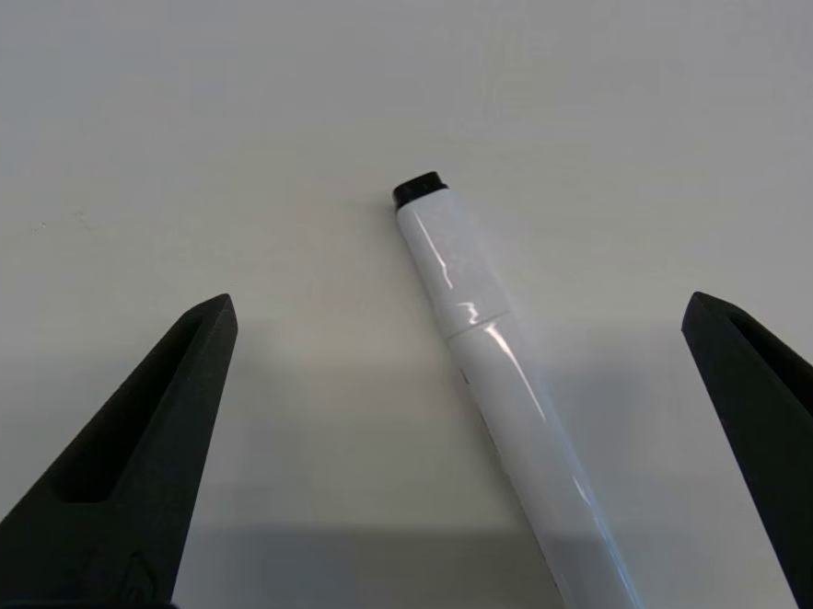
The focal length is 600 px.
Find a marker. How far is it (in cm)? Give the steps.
Position in the image: (506, 406)
Edges: (487, 432), (550, 404)
Apparent span = √((550 - 487)² + (432 - 404)²) = 69 px
Actual span ≈ 1.6 cm
Distance from the camera = focal length × actual span / apparent span = 600 × 1.6 / 69 = 13.9 cm
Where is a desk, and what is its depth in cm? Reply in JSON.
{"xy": [8, 138], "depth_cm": 14.4}
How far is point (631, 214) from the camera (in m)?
0.150
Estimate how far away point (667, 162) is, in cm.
15.2
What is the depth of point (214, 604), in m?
0.135
